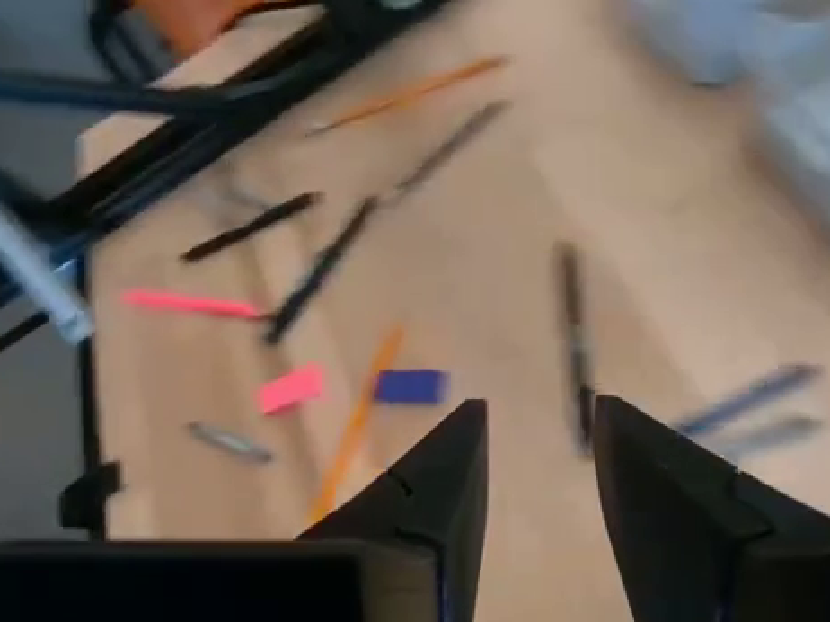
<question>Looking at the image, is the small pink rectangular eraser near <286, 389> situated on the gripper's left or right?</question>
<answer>Left.</answer>
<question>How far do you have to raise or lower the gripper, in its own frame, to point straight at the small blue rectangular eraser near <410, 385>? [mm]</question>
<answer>Down 122mm.</answer>
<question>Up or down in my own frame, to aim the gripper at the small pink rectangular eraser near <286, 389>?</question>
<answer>Down.</answer>
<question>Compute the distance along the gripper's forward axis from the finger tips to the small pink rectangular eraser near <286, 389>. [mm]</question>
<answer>286mm.</answer>
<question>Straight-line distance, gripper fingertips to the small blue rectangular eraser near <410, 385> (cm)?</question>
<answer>28.8cm.</answer>
